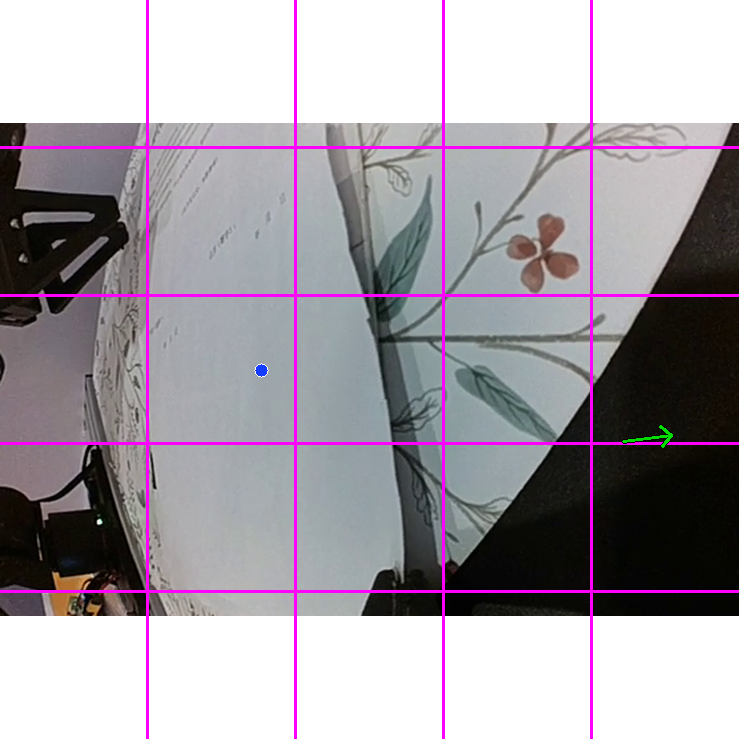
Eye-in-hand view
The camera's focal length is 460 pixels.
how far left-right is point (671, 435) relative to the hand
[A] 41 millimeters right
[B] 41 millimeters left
[A] 41 millimeters right
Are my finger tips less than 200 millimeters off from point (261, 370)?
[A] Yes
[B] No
[A] Yes
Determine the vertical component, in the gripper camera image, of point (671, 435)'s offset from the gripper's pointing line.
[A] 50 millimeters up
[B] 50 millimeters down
[A] 50 millimeters up
